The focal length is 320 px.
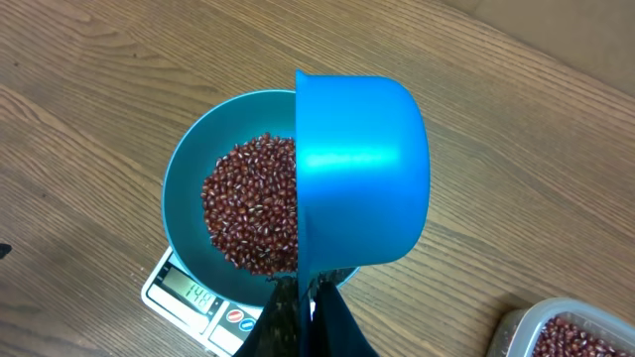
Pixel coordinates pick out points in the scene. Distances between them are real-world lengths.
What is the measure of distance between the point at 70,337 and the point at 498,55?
557mm

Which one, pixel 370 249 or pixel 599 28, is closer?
pixel 370 249

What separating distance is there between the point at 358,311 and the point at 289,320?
0.277m

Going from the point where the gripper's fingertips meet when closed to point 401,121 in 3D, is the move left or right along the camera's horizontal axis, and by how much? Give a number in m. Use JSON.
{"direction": "right", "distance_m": 0.025}

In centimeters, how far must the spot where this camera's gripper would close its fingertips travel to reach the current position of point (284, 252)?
18.7

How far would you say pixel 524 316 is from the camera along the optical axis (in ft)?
0.862

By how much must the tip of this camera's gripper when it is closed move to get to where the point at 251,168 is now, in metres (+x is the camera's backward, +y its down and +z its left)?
(-0.196, -0.043, 0.057)

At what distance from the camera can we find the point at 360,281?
325 millimetres

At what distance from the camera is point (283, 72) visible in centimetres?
37.7

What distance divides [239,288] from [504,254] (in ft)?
0.894

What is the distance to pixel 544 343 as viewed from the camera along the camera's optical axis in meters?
0.290

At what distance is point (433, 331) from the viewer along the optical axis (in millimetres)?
315

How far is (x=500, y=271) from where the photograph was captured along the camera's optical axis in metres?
0.331

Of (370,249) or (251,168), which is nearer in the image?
(370,249)

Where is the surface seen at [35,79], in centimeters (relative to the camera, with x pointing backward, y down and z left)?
(-36.5, -11.1, 32.0)

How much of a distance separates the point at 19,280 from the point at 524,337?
462 mm

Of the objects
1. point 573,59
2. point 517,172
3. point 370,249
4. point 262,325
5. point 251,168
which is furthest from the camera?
point 573,59

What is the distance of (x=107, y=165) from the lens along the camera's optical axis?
0.344 m

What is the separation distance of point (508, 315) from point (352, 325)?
32.0 cm

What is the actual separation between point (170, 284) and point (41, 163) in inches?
7.87

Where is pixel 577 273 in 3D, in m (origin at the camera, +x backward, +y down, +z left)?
(-0.333, 0.101, -0.275)

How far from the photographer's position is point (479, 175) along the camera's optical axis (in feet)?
1.165

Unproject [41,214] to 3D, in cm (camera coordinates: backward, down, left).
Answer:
(-33.0, 3.9, 28.3)

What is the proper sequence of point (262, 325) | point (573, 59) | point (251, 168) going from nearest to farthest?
1. point (262, 325)
2. point (251, 168)
3. point (573, 59)

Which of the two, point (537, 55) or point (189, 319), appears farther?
point (537, 55)

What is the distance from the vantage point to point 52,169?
0.341 m

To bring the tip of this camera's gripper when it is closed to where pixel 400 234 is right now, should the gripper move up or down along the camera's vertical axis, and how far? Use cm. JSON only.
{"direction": "up", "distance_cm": 1.8}
